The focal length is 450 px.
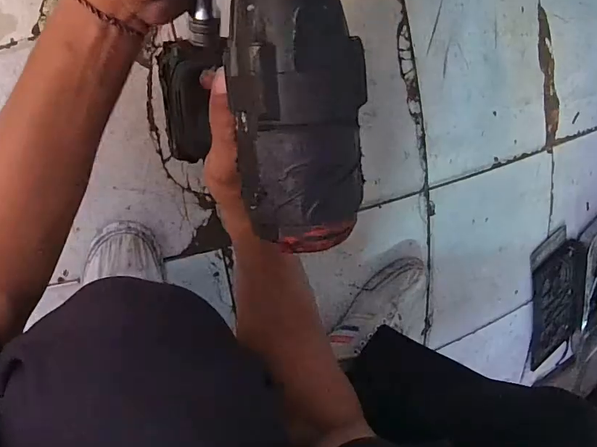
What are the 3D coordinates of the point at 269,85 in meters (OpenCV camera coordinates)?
(-0.012, -0.064, 0.203)

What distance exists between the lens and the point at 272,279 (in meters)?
0.34

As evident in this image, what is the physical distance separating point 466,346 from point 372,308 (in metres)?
0.29

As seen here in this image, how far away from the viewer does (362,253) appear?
628 mm

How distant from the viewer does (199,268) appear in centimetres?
55.9

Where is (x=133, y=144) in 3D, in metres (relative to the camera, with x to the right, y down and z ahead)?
(-0.186, -0.090, 0.476)

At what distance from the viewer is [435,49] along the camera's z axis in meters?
0.57

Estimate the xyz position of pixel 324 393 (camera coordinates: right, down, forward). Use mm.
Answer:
(27, 134, 341)

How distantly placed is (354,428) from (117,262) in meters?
0.31

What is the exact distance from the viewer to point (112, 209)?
1.602ft

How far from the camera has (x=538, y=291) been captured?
2.646ft

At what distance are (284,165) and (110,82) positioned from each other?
127 millimetres

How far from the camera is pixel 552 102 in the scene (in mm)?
690

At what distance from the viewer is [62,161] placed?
24.6 cm

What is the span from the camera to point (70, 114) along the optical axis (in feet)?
0.77

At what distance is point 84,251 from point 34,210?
0.880 ft
